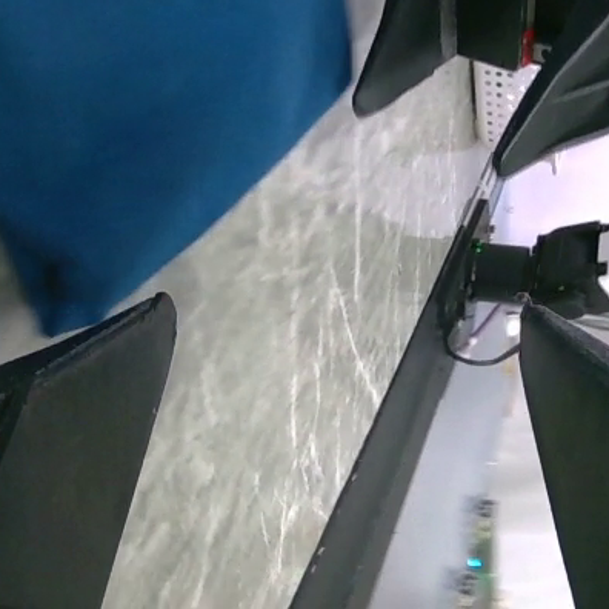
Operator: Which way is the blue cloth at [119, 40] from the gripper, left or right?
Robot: Left.
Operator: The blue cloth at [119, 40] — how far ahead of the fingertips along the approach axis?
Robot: Roughly 71 mm.
